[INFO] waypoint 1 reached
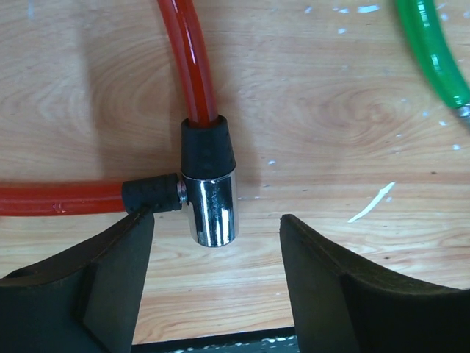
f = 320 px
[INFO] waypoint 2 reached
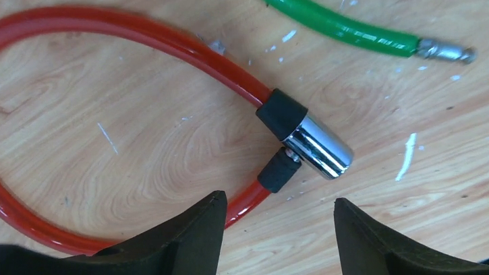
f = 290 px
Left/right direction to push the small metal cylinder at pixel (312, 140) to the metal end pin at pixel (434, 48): right.
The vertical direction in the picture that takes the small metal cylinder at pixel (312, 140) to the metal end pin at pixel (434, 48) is up.
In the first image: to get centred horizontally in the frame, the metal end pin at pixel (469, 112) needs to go left.
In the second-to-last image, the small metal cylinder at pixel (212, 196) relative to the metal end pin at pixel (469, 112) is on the left.
